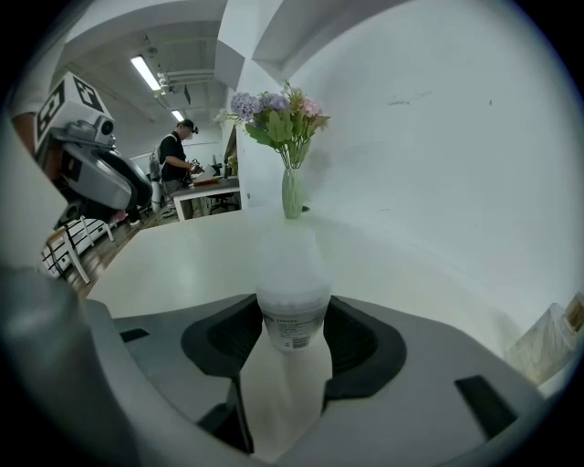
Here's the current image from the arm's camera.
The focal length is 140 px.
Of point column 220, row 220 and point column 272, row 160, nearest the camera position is point column 220, row 220.
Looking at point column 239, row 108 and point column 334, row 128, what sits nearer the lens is point column 239, row 108.
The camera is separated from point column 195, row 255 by 21.8 cm.
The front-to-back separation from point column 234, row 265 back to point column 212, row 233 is 9.1 cm.
